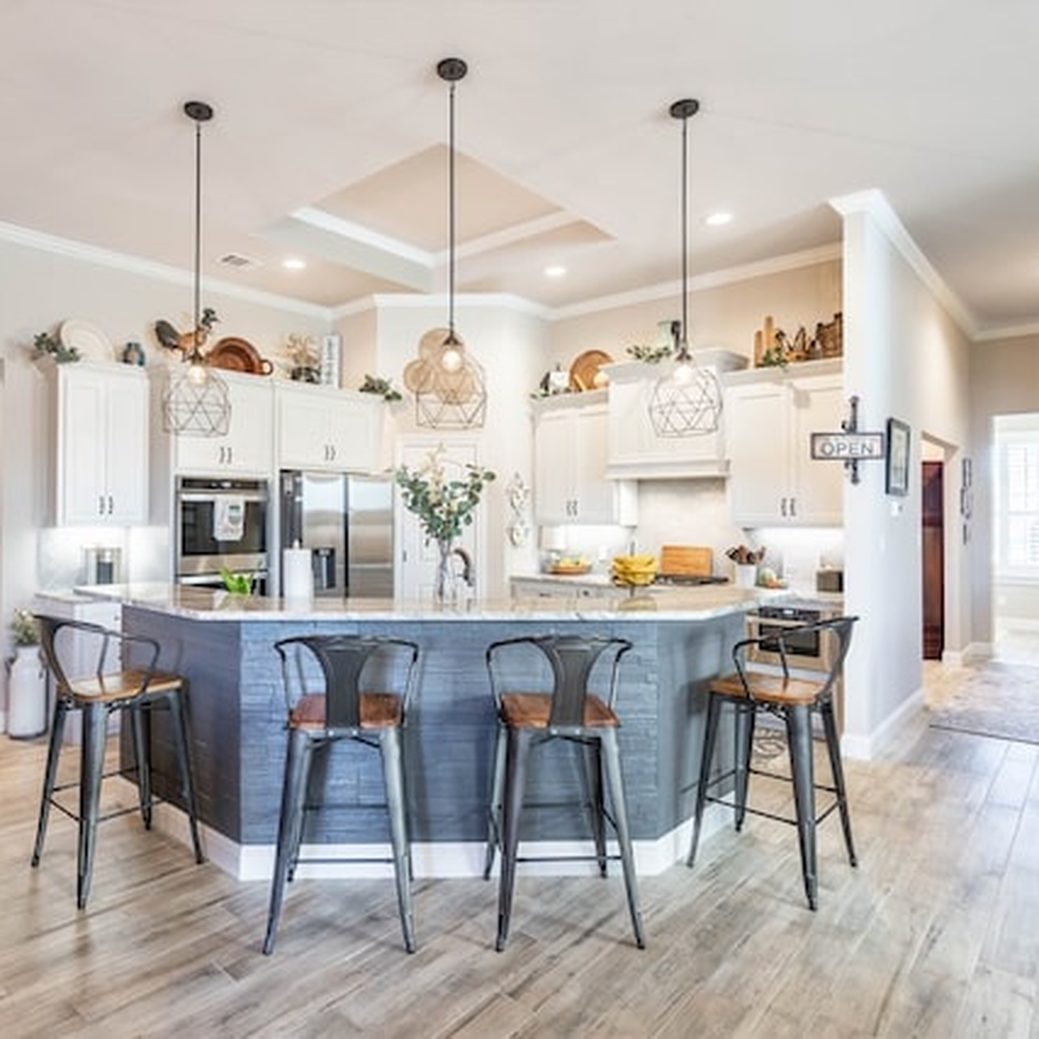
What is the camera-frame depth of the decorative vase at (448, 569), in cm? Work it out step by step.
Edges: (448, 541), (445, 604)
Real span parallel to the image plane ≈ 25.8 cm
Span in the image = √((448 - 445)² + (604 - 541)²) = 63 px
Focal length ≈ 800 px
Distance from the camera = focal length × real span / span in the image = 800 × 25.8 / 63 = 327.6 cm
